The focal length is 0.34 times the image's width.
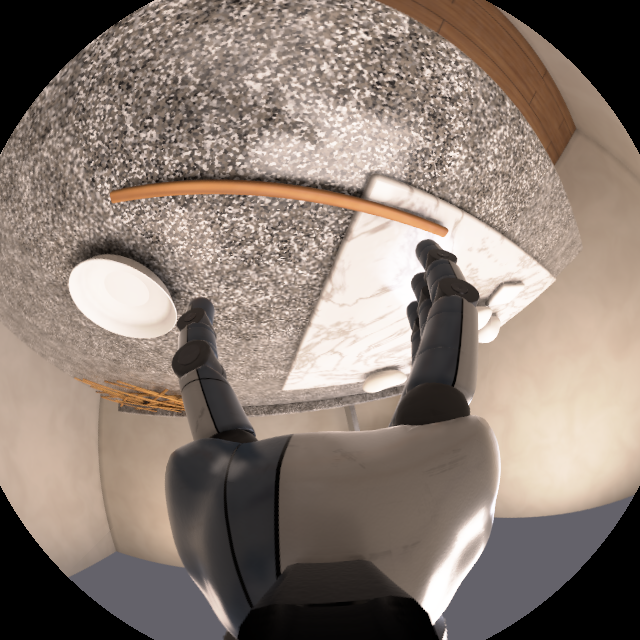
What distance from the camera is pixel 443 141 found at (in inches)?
8.01

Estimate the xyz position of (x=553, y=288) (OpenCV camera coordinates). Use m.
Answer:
(1.769, -0.239, 0.942)

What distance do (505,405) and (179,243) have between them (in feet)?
7.637

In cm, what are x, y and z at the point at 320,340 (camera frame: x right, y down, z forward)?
(0.1, 6.1, 64.6)

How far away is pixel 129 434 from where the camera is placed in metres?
1.474

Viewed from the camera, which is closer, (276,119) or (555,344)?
(276,119)

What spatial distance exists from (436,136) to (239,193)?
0.288 meters

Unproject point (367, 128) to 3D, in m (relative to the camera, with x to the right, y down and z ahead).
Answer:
(0.060, -0.241, 0.194)

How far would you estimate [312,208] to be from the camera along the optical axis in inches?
11.59

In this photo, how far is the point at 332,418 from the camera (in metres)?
2.277

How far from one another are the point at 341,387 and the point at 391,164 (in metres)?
1.311

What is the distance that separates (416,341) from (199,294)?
42.2 centimetres

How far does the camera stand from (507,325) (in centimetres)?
138.9

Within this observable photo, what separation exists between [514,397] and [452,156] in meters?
2.019

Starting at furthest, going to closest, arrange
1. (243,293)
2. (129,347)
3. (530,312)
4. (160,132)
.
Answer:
1. (530,312)
2. (129,347)
3. (243,293)
4. (160,132)

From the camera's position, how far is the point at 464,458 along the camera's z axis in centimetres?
2.5

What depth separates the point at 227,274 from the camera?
0.374 m

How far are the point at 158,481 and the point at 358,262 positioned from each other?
104.08 inches

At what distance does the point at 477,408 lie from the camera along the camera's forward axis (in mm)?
1627

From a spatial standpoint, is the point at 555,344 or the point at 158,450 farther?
the point at 158,450

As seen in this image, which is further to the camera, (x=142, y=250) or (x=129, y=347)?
(x=129, y=347)

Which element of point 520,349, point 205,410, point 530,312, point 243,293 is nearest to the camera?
point 205,410

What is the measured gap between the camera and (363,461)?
0.028m
